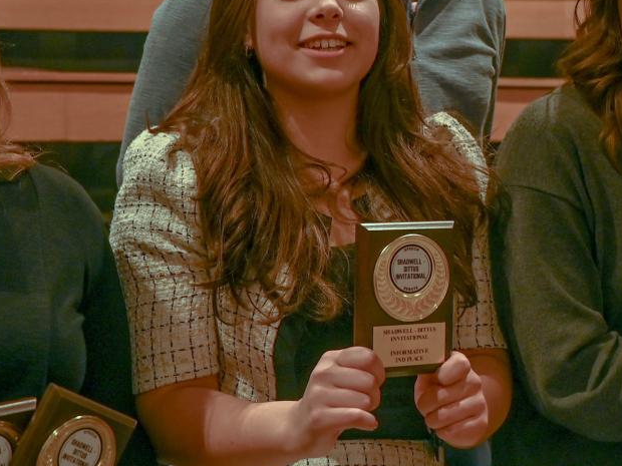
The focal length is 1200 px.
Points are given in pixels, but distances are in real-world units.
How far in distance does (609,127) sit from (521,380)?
37 cm

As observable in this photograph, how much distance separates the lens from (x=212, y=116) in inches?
61.6

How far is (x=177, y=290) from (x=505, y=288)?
43 cm

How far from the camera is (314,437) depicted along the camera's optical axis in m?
1.29

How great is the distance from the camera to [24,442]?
1.19 m

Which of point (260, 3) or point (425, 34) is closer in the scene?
point (260, 3)

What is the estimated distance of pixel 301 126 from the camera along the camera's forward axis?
1594 millimetres

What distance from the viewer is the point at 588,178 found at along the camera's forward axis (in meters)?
1.60

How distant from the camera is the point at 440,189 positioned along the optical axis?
1.57 metres

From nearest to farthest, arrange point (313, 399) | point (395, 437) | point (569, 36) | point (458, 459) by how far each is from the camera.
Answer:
1. point (313, 399)
2. point (395, 437)
3. point (458, 459)
4. point (569, 36)

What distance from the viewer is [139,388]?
1.45 m

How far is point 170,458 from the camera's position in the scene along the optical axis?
1.46 metres

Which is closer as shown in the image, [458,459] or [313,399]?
[313,399]

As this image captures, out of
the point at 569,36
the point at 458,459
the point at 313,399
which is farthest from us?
the point at 569,36

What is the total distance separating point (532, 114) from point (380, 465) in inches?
20.9

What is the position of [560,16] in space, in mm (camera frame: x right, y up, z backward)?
(916, 797, -4334)

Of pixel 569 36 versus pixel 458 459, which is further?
pixel 569 36

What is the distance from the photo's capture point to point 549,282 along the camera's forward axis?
153cm

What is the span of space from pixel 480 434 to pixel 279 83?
530 mm

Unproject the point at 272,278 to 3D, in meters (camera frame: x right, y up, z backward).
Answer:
(-0.05, -0.05, -1.45)

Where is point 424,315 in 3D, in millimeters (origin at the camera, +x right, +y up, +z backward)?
(123, -88, -1288)

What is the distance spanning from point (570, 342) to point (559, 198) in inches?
7.8

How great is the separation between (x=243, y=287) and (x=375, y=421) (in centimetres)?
29
